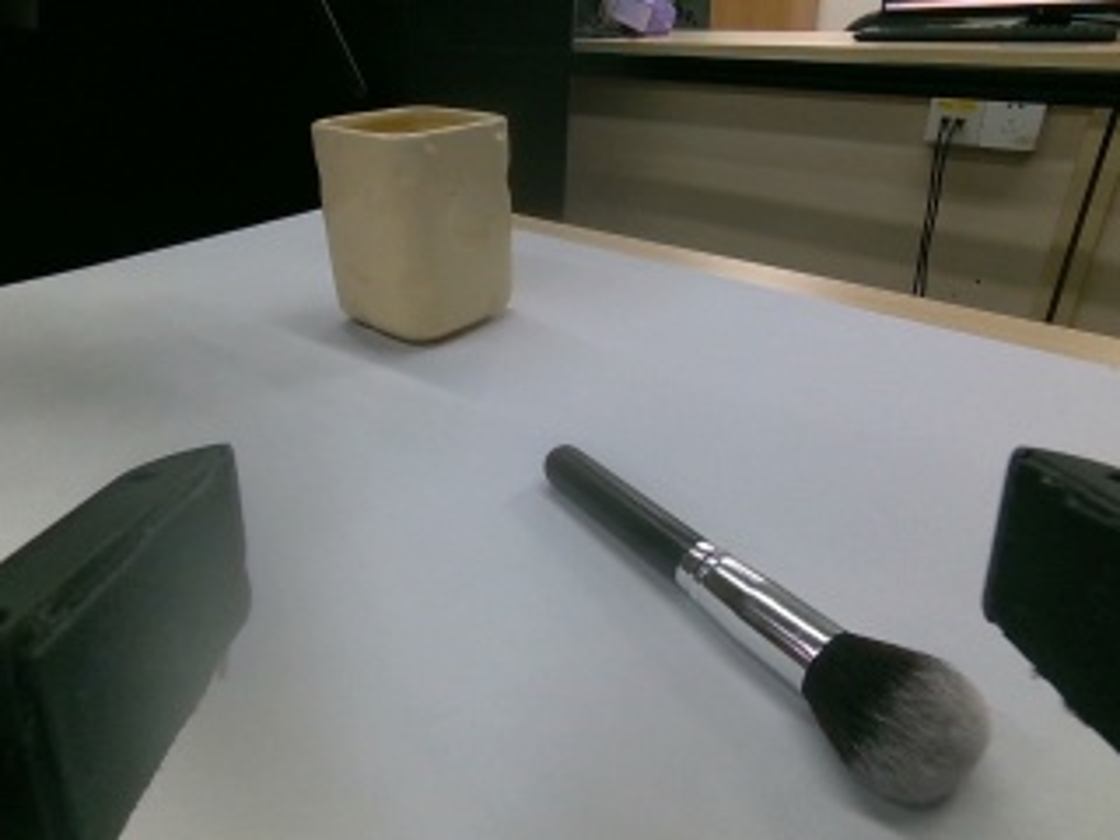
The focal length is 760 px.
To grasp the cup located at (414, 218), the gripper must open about 10 centimeters.
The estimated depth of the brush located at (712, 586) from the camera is 22 centimeters.
